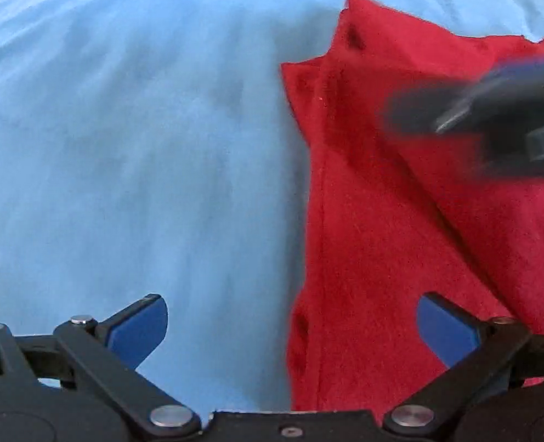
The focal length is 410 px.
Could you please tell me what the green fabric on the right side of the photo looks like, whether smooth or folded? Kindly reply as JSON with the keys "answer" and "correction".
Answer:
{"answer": "folded", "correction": "The fabric on the right is red, not green."}
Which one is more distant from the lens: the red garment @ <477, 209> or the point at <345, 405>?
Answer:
The red garment @ <477, 209>
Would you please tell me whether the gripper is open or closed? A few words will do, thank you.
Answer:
It is open.
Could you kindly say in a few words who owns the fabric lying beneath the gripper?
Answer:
Sorry, the photo can't show that.
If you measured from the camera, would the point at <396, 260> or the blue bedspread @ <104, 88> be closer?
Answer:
The point at <396, 260>
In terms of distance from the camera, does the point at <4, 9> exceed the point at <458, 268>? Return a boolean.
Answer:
True
